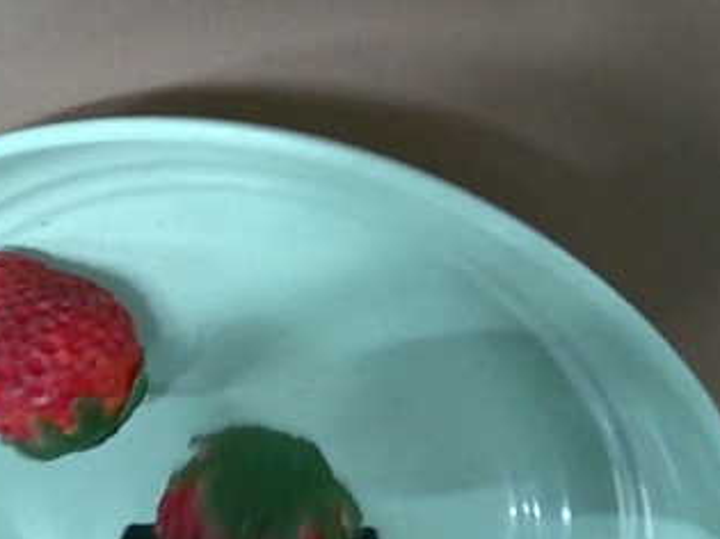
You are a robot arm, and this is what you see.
The scene depth at the plate at pixel column 526, row 371 is 16.1 centimetres.
In camera coordinates, point column 456, row 537 has a depth of 18.3 centimetres.
Relative to the camera, point column 328, row 485 sits at a depth of 15.3 centimetres.
Seen from the camera, point column 497, row 389 lies at a depth of 16.5 centimetres.
Measured point to point, the plate at pixel column 526, row 371 and point column 298, row 129 are 5.9 centimetres apart.
The range from the camera to point column 508, row 298 is 15.0 centimetres.
A straight line from point column 90, row 174 to point column 579, row 371 would be 9.1 centimetres long.
